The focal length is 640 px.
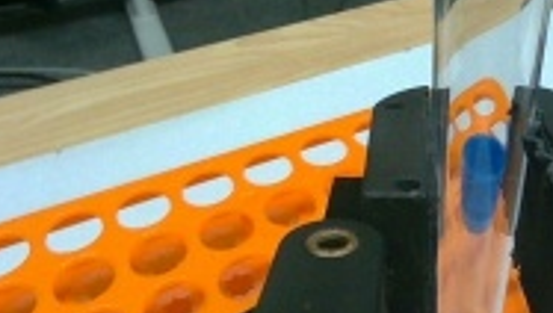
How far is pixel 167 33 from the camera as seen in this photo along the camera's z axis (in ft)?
5.56

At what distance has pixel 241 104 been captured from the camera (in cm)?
35.9

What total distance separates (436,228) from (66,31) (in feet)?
5.87

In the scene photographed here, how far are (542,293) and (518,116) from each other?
0.03 metres

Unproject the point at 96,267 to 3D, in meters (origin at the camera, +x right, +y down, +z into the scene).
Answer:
(-0.055, 0.035, 0.224)

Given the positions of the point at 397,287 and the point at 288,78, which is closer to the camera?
the point at 397,287

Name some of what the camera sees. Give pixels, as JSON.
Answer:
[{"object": "orange rack", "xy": [10, 267]}, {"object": "clear test tube", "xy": [492, 33]}]

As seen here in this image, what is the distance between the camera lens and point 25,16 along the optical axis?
1834 millimetres

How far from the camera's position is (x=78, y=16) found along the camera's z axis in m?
1.81

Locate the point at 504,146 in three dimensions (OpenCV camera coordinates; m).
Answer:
(0.027, -0.001, 0.074)

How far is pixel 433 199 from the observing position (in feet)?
0.26

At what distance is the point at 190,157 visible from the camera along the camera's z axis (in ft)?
1.08

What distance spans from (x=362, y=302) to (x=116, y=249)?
0.17 m

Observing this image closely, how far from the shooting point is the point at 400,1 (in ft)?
1.56

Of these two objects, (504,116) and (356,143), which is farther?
(356,143)

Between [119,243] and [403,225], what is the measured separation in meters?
0.16

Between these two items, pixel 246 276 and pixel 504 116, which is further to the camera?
pixel 246 276

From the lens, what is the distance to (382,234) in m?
0.08
